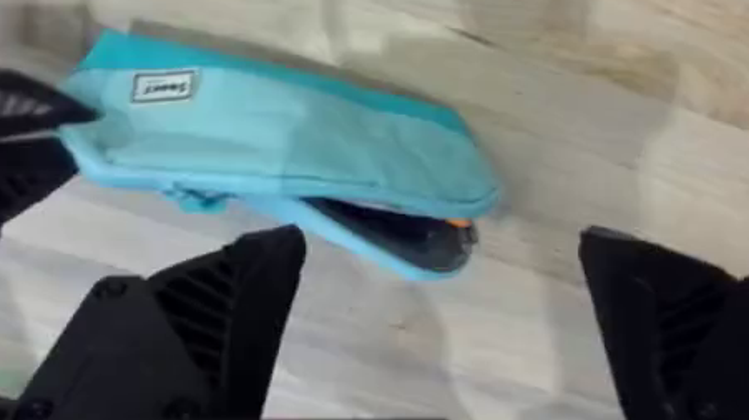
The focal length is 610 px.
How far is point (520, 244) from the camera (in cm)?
40.2
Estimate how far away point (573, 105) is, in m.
0.361
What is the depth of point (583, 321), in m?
0.427
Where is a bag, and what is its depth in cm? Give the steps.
Pixel: (283, 133)
Edges: (66, 82), (488, 211)
Span in the image = √((488 − 66)² + (211 − 82)²) = 441 px
Actual span ≈ 22.5 cm
Distance = focal length × actual span ÷ span in the image = 610 × 22.5 ÷ 441 = 31.1 cm
